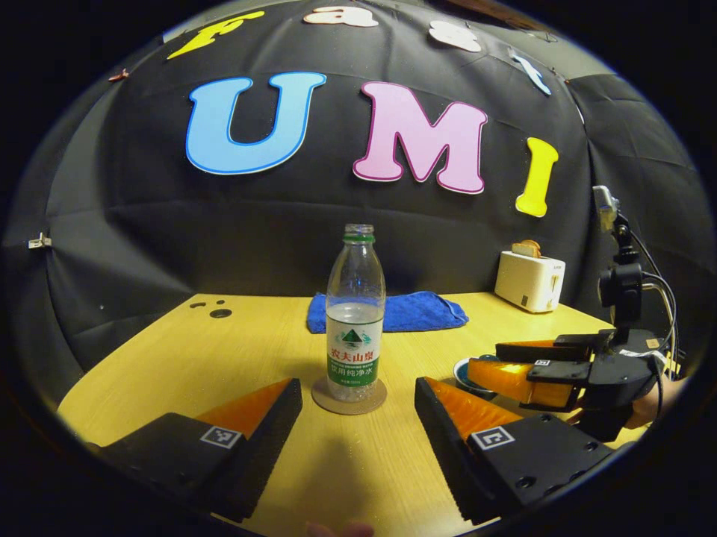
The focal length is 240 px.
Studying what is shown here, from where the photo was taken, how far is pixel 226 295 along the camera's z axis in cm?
54.5

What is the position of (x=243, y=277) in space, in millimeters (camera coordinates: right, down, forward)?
(-275, 22, 531)

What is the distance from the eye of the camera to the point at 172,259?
1.589 ft

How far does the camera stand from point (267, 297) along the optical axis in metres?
0.554

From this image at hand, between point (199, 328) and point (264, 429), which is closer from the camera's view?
point (264, 429)

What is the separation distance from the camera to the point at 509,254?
59.0 centimetres

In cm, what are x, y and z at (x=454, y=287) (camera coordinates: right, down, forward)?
(26.4, 5.9, 62.9)

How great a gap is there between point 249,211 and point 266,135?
193 millimetres

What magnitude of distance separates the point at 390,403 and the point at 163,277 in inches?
25.21

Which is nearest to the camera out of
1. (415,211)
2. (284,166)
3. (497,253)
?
(284,166)

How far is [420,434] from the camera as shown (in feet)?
0.613

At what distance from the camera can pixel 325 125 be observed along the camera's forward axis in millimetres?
422

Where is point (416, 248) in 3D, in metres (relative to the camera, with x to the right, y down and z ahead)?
(0.138, -0.054, 0.565)

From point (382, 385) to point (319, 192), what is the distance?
0.420 meters

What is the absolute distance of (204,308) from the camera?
0.464 metres

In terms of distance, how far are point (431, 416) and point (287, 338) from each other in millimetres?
328

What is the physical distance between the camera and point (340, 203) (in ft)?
1.626

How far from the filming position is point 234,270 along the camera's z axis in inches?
20.56

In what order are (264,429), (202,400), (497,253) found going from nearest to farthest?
(264,429) < (202,400) < (497,253)

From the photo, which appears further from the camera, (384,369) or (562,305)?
(562,305)

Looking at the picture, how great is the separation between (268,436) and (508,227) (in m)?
0.720

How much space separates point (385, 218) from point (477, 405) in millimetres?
476

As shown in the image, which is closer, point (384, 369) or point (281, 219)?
point (384, 369)
